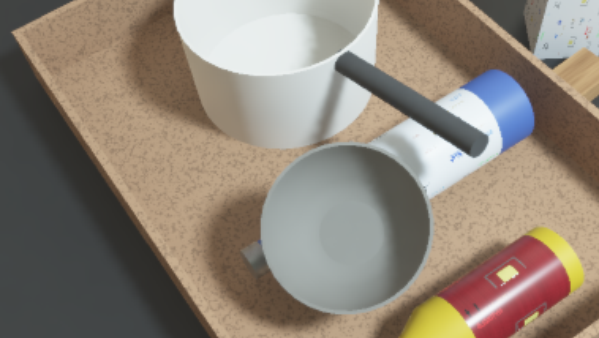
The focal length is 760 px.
- depth at the bowl seen at x=346, y=228 (millimetres): 667
- depth at the bottle seen at x=482, y=308 (millimetres): 611
- depth at the block seen at x=587, y=73 (millimetres): 795
- depth at the spot at x=375, y=300 (millimetres): 618
- depth at the spot at x=484, y=179 (millimetres): 758
- depth at the spot at x=471, y=166 (millimetres): 718
